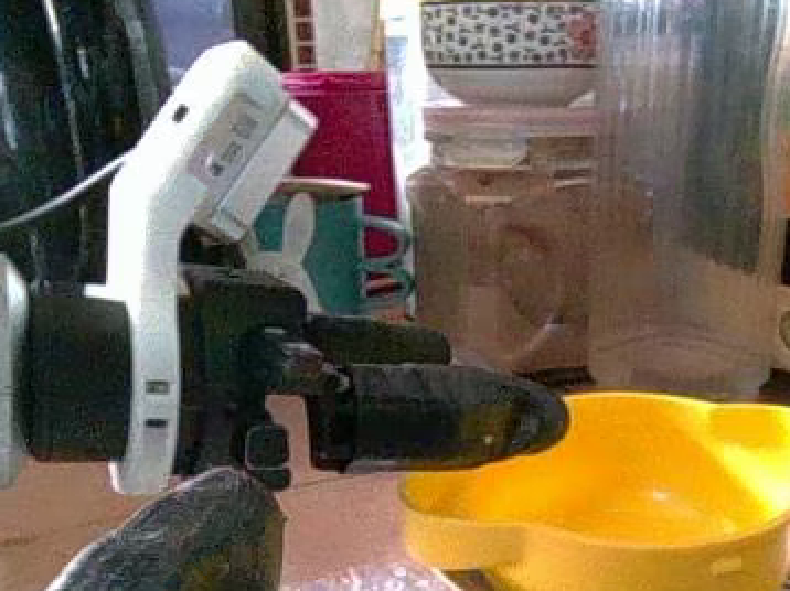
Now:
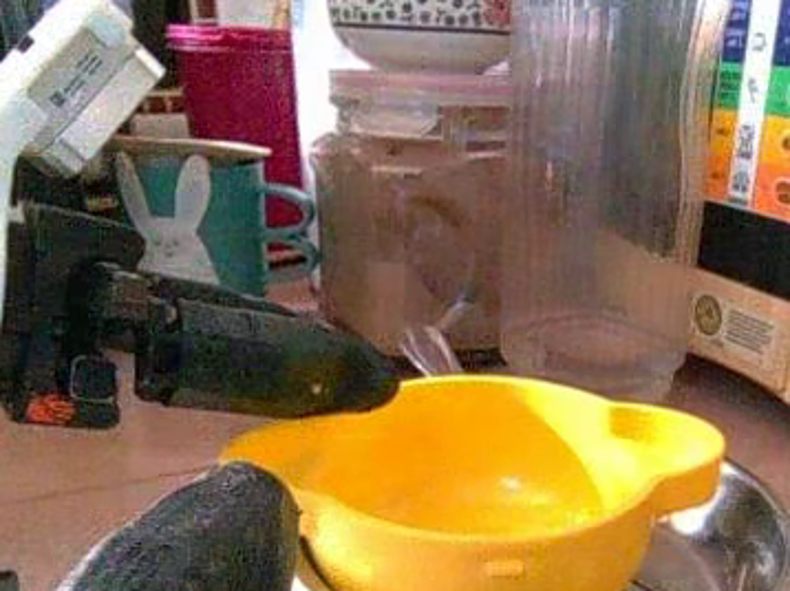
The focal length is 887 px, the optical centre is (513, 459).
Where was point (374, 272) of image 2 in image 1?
[467, 297]
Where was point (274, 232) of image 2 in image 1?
[372, 262]
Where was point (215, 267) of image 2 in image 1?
[318, 297]
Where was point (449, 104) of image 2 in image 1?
[537, 136]
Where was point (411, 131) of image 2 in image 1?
[502, 162]
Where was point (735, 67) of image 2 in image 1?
out of view
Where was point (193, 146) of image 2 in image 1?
[297, 185]
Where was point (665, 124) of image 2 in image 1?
[747, 146]
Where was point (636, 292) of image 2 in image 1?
[721, 309]
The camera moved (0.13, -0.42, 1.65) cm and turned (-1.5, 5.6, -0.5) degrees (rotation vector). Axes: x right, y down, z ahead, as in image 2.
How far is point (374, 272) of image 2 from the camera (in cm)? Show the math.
In image 1: (467, 297)
Lens distortion: small
Corrected for the turn = (467, 297) rotated by (1.5, -5.6, 0.5) degrees = (380, 270)
Shift in x = 380 - 374 = 6 px, too small to triangulate
Depth ≈ 44.5 cm
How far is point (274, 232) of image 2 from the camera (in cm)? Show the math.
In image 1: (372, 262)
Lens distortion: small
Corrected for the turn = (372, 262) rotated by (1.5, -5.6, 0.5) degrees = (282, 231)
Shift in x = 282 - 274 = 8 px, too small to triangulate
Depth ≈ 51.0 cm
